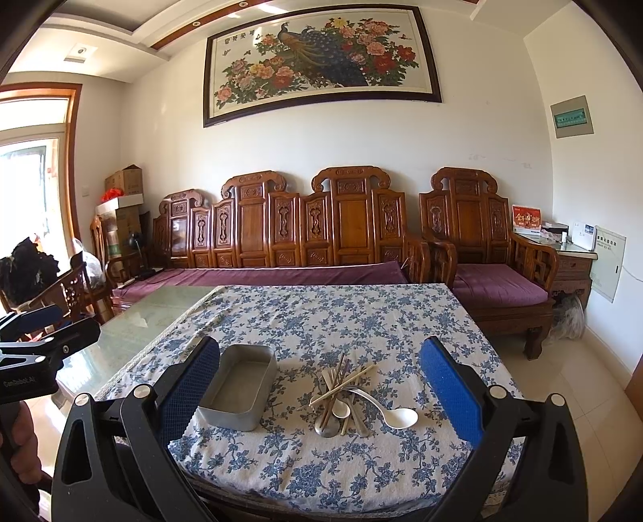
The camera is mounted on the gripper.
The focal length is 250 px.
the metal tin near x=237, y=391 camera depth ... 0.470 metres
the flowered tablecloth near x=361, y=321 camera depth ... 0.728 metres
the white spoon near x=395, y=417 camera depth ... 0.376 metres
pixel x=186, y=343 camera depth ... 0.641 metres
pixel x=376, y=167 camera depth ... 1.511 metres
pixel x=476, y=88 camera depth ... 1.185 metres
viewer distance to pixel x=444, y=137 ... 1.381 metres
